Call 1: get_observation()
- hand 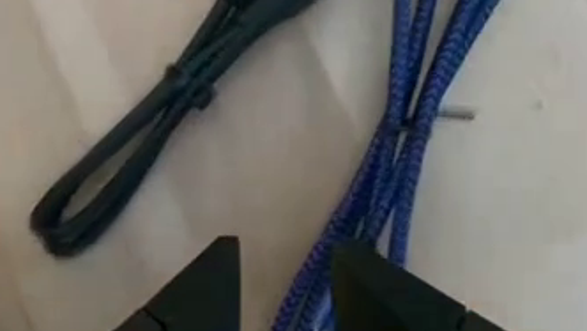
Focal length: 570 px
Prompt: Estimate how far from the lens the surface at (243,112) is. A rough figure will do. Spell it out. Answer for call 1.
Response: fourteen centimetres

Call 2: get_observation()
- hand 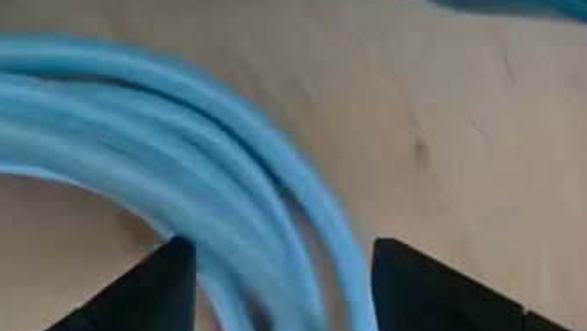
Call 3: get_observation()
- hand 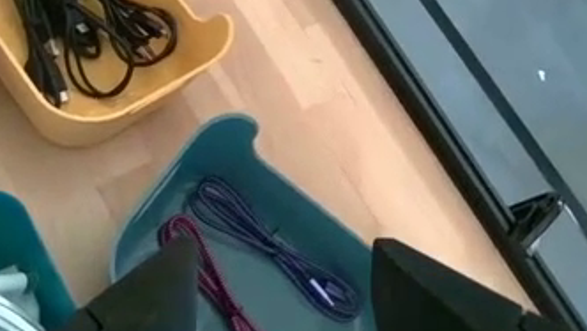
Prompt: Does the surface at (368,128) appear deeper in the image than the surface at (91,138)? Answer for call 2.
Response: yes

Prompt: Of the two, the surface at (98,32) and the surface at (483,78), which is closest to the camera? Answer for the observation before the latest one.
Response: the surface at (98,32)

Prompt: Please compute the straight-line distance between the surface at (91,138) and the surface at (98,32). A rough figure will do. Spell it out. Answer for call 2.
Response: two centimetres

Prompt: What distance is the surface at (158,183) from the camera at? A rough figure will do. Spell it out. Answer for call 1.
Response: fourteen centimetres

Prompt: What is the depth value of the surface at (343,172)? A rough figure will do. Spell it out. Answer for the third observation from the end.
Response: fourteen centimetres

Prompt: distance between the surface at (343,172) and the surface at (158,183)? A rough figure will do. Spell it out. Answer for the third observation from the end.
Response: five centimetres

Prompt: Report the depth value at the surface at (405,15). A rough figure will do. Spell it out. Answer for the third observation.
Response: one hundred ninety centimetres

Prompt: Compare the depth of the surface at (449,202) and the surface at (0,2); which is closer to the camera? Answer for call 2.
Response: the surface at (0,2)

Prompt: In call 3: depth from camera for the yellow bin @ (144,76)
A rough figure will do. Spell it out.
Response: forty-two centimetres

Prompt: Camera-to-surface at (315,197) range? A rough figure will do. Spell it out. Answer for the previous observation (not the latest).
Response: twelve centimetres

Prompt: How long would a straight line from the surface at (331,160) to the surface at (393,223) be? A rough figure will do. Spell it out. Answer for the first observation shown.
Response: two centimetres

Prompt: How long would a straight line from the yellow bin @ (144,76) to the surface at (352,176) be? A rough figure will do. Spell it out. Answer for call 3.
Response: nineteen centimetres

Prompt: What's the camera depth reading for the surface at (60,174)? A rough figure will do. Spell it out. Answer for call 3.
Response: thirty-seven centimetres

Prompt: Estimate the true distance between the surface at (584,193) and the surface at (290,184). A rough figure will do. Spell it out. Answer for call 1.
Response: seven centimetres

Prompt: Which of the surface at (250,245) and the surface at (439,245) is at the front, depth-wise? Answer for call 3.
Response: the surface at (250,245)

